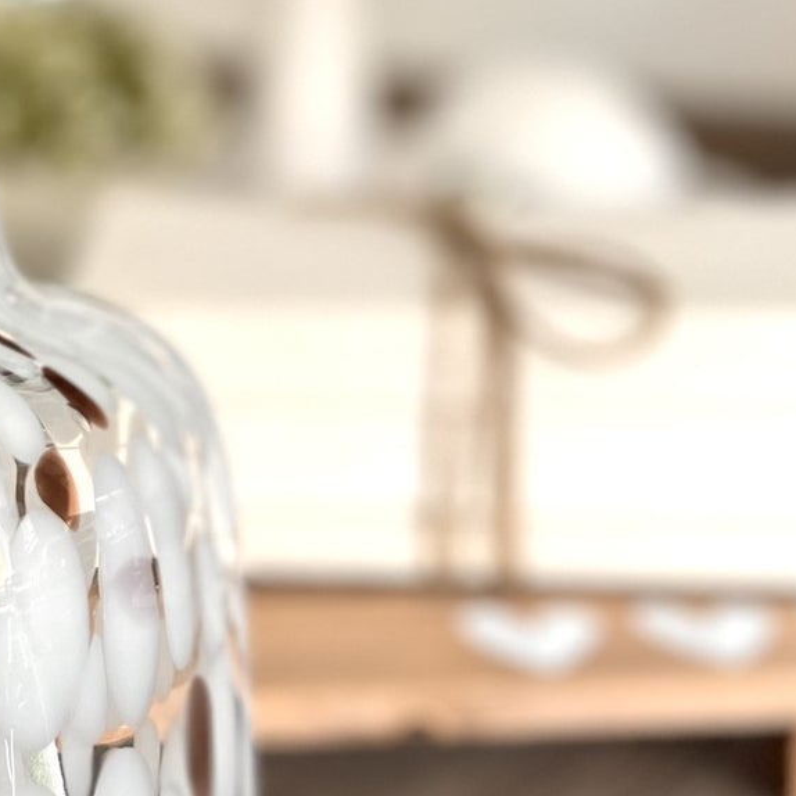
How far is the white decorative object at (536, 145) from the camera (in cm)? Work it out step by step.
Edges: (412, 150), (695, 157)
True size ≈ 11.2 cm
Size in the image = √((695 − 412)² + (157 − 150)²) = 283 px
Focal length ≈ 1940 px
Depth = focal length × true size ÷ size in the image = 1940 × 11.2 ÷ 283 = 76.8 cm
